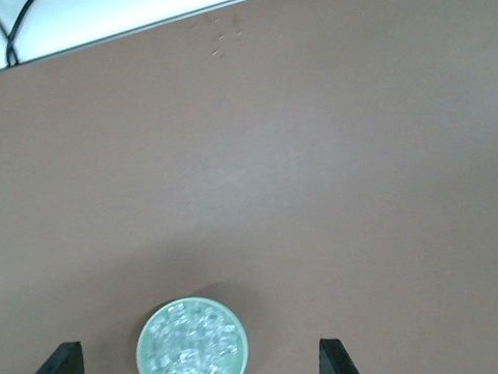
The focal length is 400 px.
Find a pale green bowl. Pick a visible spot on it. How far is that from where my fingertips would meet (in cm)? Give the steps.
Where the fingertips would meet: at (201, 347), depth ≈ 16.4 cm
Pale green bowl: at (145, 364), depth ≈ 49.5 cm
Forward = object depth - fingertip depth = 49.5 - 16.4 = 33.1 cm
Right of the fingertips ≈ -9.2 cm
Down from the fingertips ≈ 14.2 cm
Distance = sqrt(forward^2 + right^2 + down^2) = sqrt(33.1^2 + (-9.2)^2 + 14.2^2) = 37.2 cm
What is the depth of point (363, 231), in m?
0.566
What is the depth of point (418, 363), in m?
0.560
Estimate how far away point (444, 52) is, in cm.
59.1
